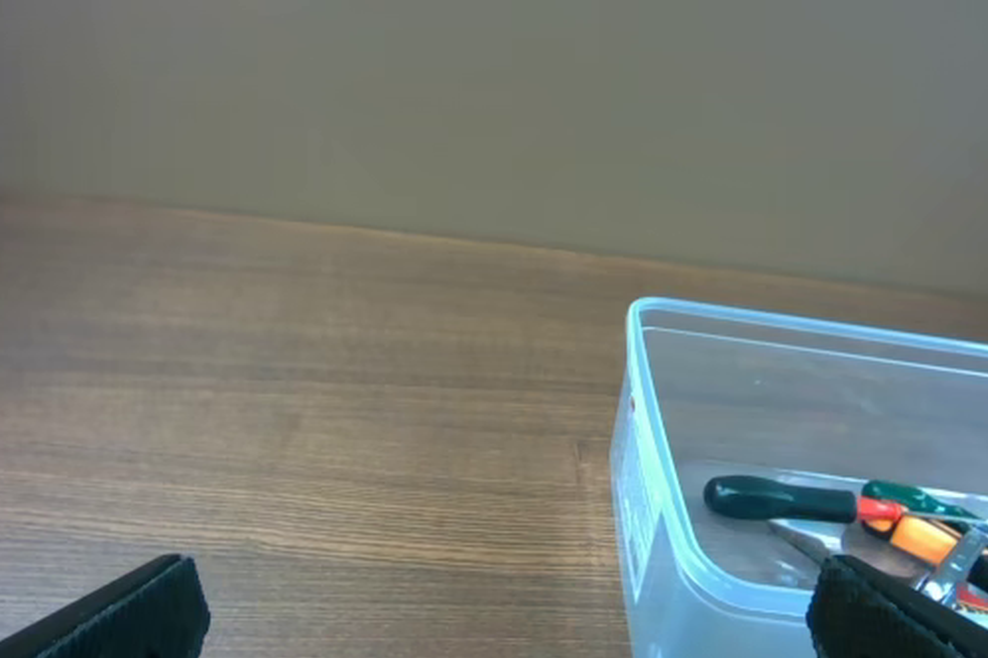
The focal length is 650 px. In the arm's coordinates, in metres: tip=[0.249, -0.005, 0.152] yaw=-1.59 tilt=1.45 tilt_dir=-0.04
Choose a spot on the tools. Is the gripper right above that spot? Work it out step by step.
Tools: at (869, 520)
Spot straight below the gripper: below the image
Error right in the image ~ 0.211 m
Error up in the image ~ 0.174 m
Image right, in the arm's axes = (cos(yaw), sin(yaw)) = (cos(-1.59), sin(-1.59)) = (-0.019, -1.000)
Image up, in the arm's axes = (-sin(yaw), cos(yaw)) = (1.000, -0.019)
Move = error right * image right + error up * image up = 0.211 * (-0.019, -1.000) + 0.174 * (1.000, -0.019) = (0.170, -0.214) m
Target = tip + move = (0.249, -0.005) + (0.170, -0.214) = (0.419, -0.219) m
Distance to move = sqrt(0.170**2 + (-0.214)**2) = 0.273 m
Lined up (within 0.02 m)? 0.273 >= 0.02, so no
